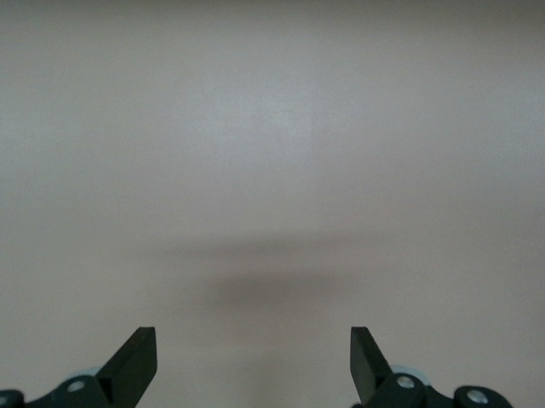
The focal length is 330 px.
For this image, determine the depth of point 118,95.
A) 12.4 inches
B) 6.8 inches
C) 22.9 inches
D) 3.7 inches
C)
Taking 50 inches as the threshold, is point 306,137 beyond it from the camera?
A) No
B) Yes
A)
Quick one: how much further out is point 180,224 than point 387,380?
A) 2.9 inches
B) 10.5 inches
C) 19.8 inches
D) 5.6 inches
C)
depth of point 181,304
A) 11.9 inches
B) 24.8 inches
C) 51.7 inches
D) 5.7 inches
B)
